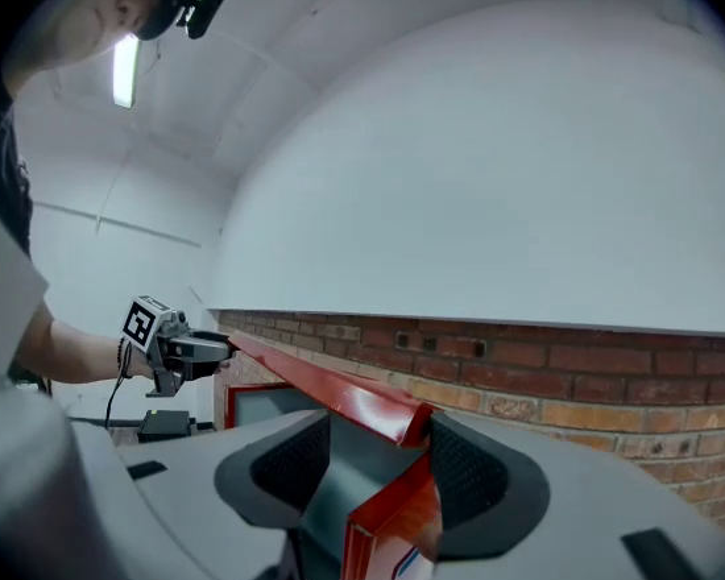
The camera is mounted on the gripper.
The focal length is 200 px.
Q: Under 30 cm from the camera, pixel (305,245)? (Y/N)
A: N
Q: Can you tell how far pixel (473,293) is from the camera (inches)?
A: I'd estimate 11.9 in.
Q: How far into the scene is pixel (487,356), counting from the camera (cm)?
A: Depth: 36.7 cm.
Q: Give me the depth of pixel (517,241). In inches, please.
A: 10.7 in from the camera.
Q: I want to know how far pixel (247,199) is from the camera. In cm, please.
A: Estimated at 160.0 cm.
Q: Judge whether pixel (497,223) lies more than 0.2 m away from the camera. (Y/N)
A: Y
